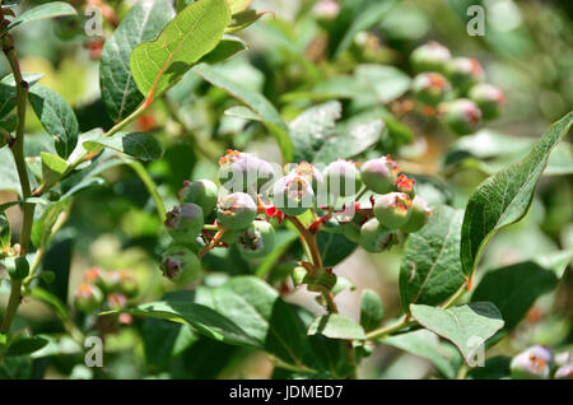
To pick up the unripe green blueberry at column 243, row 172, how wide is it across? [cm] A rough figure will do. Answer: Something like 1 cm.
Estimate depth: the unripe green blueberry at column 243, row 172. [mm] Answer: 243 mm or so.
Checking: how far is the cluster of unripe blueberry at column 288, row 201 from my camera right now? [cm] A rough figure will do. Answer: 24 cm, roughly.
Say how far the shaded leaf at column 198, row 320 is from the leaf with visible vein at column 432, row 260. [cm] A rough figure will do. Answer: My estimate is 7 cm.
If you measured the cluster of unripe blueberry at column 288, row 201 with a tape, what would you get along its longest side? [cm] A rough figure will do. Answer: Probably 6 cm.
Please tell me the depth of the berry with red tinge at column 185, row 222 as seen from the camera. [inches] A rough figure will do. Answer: Roughly 9 in from the viewpoint.
